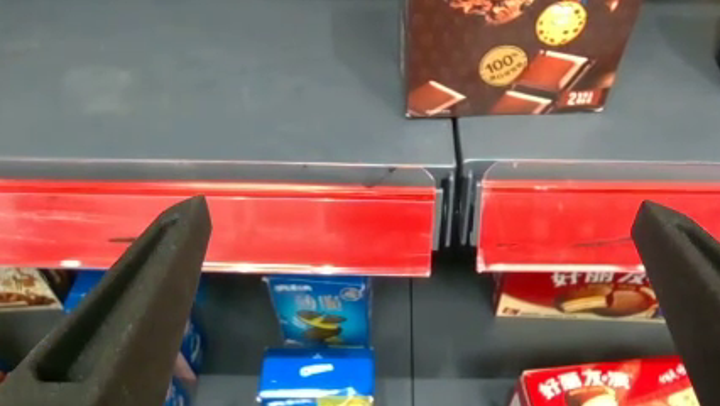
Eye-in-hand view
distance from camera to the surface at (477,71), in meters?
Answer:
0.243
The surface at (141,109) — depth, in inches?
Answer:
10.7
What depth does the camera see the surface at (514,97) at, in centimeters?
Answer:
25.2
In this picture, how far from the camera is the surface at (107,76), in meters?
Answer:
0.288
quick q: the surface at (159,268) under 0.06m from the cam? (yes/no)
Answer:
no
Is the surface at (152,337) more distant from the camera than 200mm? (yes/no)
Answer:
no
